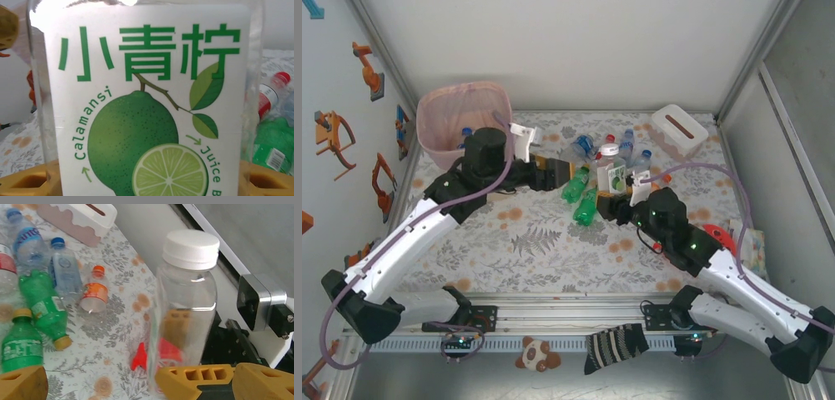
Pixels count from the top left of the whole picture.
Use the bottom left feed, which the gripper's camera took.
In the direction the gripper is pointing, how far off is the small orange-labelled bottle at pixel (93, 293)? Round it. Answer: Roughly 0.37 m ahead of the tips.
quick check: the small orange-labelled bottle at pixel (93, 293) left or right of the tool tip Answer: left
